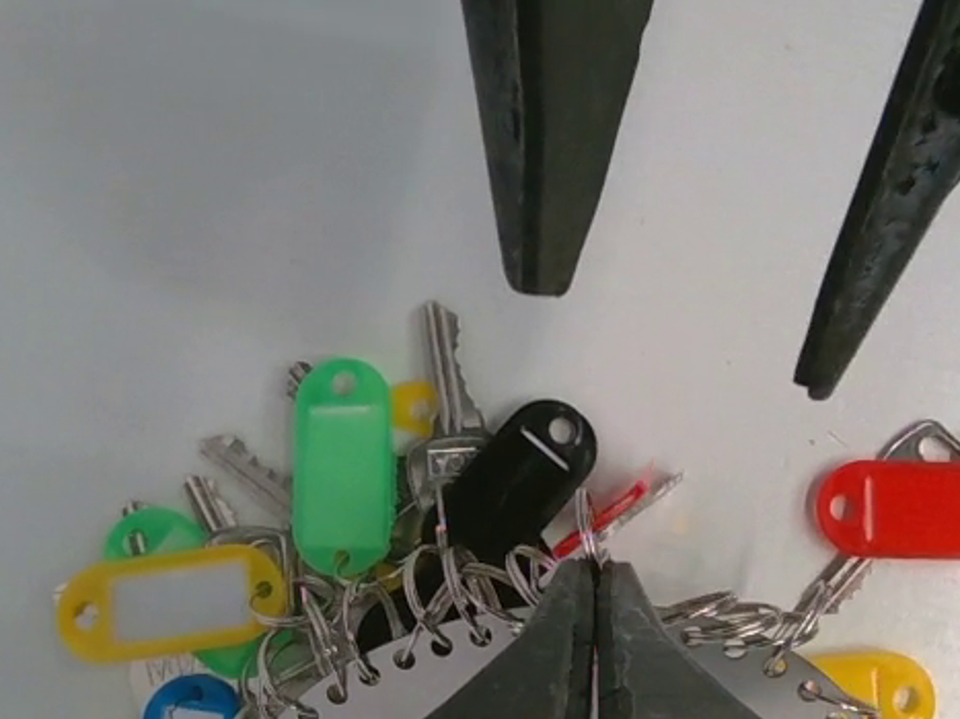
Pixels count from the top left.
Would a person facing the camera see the yellow tag at column 157, row 604 to the right of the red-tagged key at column 895, row 508? yes
From the camera's view, to catch the red-tagged key at column 895, row 508 before it topples sideways into the green tag at column 344, row 461, put the support on its left or right side? left
Put a dot at the midpoint of the yellow tag at column 157, row 604 and the green tag at column 344, row 461: is the yellow tag at column 157, row 604 to the dot's left or right? left
